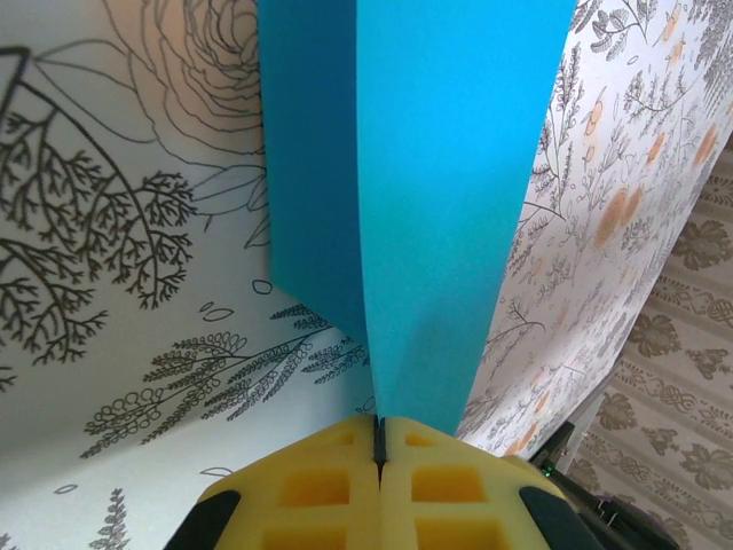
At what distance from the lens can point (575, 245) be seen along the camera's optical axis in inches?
9.45

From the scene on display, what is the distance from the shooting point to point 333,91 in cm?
6.1

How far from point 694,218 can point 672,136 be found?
35.4 cm

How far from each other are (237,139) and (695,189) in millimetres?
554

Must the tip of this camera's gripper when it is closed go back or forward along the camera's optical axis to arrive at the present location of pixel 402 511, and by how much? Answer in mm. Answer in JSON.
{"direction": "back", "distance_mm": 36}

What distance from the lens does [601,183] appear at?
0.744ft

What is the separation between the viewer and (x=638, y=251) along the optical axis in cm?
38.5

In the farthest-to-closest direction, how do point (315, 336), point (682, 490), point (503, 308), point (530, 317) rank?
point (682, 490) > point (530, 317) > point (503, 308) > point (315, 336)

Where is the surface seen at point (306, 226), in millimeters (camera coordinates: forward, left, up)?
(75, 11, 8)

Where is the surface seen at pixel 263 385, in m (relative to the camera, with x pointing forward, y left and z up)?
(0.105, 0.025, -0.026)

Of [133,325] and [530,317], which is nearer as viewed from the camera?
[133,325]

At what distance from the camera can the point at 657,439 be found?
65.3 cm

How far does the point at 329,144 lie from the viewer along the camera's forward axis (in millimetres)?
65

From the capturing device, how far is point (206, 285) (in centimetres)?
8.1

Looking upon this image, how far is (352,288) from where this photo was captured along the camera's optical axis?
7.5 cm

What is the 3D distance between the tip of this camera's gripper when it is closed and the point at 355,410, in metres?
0.049

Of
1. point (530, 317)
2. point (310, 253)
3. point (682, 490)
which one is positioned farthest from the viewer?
point (682, 490)

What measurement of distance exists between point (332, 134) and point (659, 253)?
1.733 ft

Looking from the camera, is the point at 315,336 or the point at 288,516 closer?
the point at 288,516

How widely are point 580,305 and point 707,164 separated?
0.935 ft

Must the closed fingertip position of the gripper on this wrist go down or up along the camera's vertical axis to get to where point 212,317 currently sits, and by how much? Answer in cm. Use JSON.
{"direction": "up", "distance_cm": 2.6}

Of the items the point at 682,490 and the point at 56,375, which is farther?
the point at 682,490

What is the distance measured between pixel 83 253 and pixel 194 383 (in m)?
0.036

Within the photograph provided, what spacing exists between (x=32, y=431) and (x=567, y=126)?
179mm

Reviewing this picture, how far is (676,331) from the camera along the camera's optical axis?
61.0 cm

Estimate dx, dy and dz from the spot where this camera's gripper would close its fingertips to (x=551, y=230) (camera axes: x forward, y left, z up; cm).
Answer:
(10.8, -8.0, 5.5)

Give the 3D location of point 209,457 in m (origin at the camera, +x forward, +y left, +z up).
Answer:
(0.101, 0.037, -0.042)
